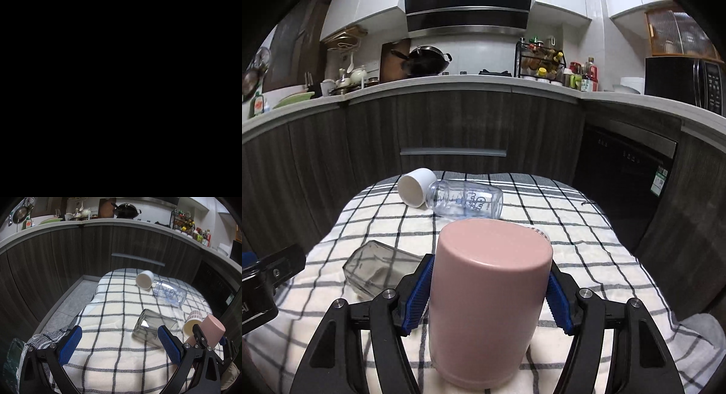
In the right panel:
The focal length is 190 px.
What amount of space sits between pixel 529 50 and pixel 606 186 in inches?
41.26

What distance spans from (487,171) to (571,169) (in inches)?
19.55

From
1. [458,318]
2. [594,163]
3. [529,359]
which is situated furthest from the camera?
[594,163]

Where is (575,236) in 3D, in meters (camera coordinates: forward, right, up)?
(0.304, 0.157, -0.050)

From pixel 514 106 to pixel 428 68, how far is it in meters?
0.623

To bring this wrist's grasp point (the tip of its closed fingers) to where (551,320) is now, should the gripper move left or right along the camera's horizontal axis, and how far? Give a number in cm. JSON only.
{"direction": "right", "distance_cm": 7.1}

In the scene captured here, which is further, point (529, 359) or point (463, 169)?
point (463, 169)

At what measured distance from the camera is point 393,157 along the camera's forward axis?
37.56 inches

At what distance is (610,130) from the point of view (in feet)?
1.983

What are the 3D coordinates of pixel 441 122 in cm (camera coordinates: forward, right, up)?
(86.6, -23.8, 44.3)

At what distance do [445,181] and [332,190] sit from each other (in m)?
0.957

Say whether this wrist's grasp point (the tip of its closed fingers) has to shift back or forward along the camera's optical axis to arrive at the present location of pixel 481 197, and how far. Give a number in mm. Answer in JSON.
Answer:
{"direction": "forward", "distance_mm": 152}

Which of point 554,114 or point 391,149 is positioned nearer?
point 554,114

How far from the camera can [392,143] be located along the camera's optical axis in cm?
91.2

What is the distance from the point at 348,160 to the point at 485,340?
4.171ft

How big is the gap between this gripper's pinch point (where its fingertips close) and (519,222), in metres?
0.213

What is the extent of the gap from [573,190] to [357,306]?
0.507m

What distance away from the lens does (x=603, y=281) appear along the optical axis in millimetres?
213

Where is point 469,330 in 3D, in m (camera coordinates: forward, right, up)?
(0.070, -0.008, -0.054)

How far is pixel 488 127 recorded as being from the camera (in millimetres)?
890

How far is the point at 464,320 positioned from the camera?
7.0 cm

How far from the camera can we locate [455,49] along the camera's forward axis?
1055mm

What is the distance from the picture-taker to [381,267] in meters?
0.164

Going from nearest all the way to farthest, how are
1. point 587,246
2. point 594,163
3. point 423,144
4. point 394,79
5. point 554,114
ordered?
1. point 587,246
2. point 594,163
3. point 554,114
4. point 423,144
5. point 394,79

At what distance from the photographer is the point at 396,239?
0.271 metres

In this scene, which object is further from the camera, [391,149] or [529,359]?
[391,149]

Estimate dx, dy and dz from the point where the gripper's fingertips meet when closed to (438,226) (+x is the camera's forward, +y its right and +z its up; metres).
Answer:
(0.181, -0.083, 0.005)
